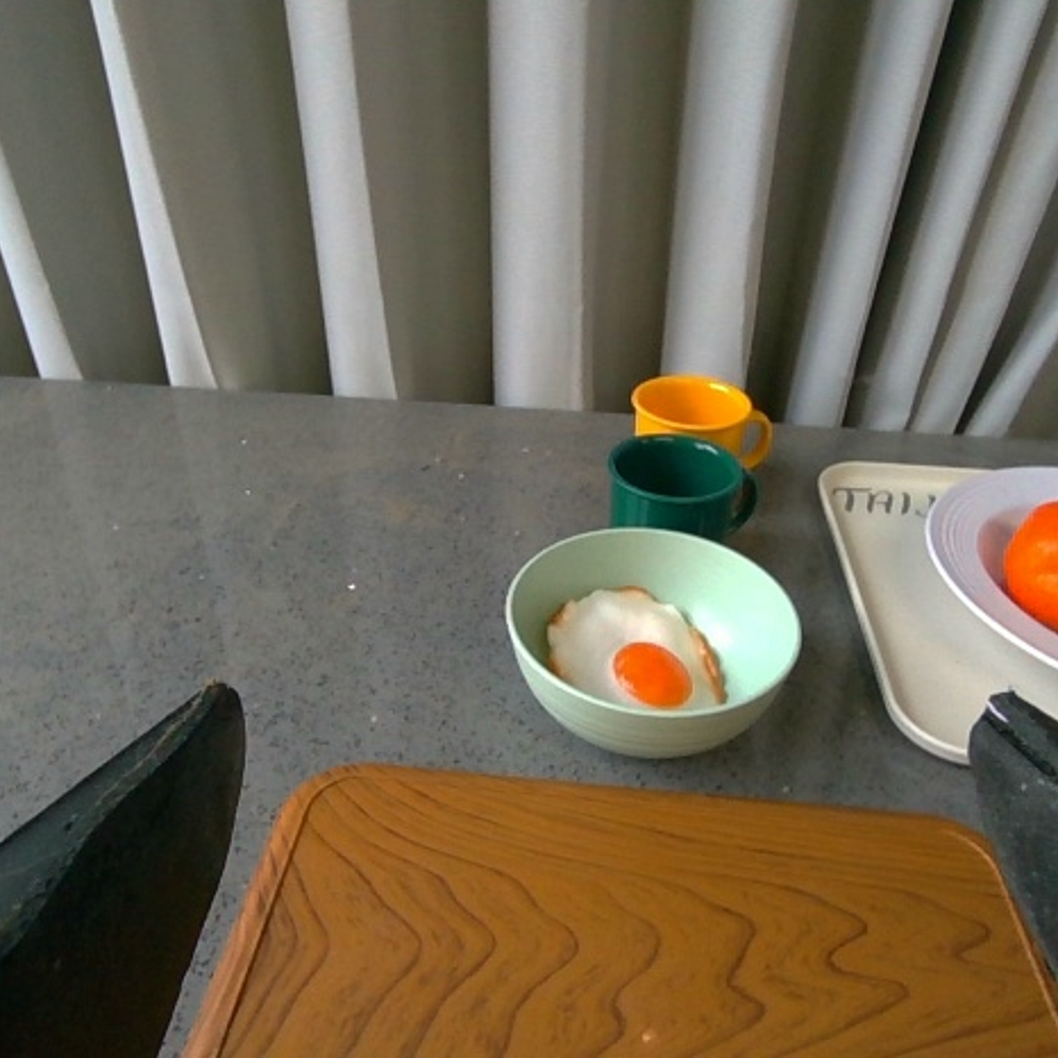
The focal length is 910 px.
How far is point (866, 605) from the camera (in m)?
0.508
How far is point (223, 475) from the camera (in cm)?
61.9
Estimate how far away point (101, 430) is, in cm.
67.5
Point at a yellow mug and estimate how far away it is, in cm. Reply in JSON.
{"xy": [718, 421], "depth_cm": 60.3}
